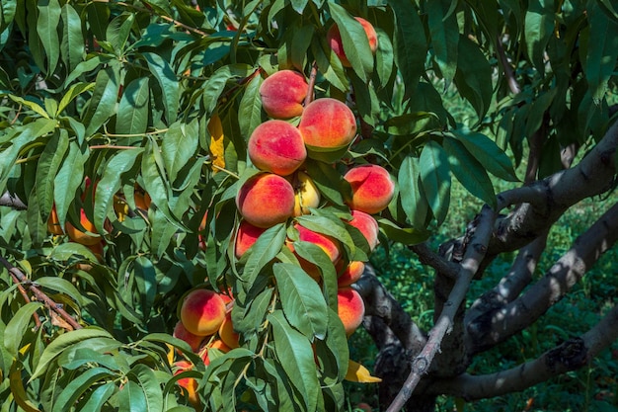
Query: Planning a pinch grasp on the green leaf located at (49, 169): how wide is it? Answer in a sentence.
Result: Measured across, the green leaf located at (49, 169) comes to 0.1ft.
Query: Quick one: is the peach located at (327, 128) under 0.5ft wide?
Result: yes
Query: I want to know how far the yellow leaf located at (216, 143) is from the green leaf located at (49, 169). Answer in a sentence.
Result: As the crow flies, the yellow leaf located at (216, 143) to the green leaf located at (49, 169) is 0.7ft.
